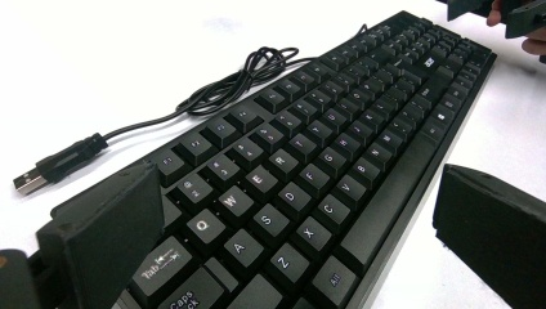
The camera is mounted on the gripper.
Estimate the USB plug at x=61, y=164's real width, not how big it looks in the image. 1.2 centimeters
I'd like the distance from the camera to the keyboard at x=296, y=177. 15.7 centimeters
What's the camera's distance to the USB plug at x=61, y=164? 14.9 centimeters
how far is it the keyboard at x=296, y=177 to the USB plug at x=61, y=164 12.7 centimeters
